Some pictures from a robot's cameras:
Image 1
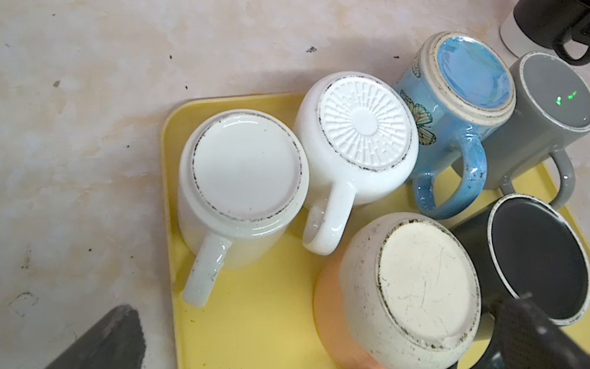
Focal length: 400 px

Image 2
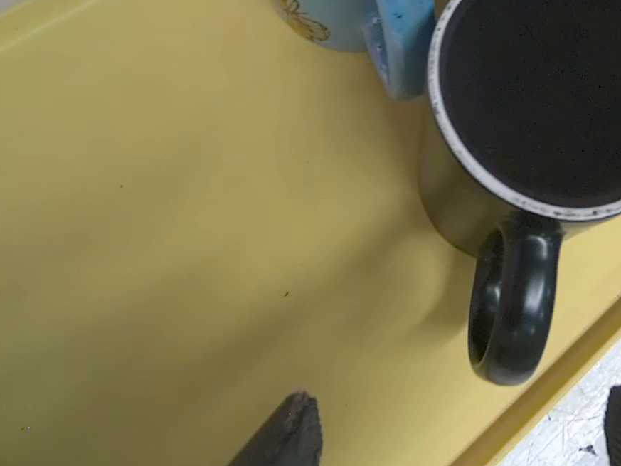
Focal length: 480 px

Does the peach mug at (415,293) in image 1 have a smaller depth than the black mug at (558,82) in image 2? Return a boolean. False
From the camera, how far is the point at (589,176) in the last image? 0.115 m.
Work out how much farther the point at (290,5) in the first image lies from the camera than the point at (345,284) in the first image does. 0.172 m.
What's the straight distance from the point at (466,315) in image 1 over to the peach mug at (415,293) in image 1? 0.033 m.
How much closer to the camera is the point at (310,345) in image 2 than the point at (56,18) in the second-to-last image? 0.134 m.
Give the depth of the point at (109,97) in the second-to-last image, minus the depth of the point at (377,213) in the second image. 0.119 m.
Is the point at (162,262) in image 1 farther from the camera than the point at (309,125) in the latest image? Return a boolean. True
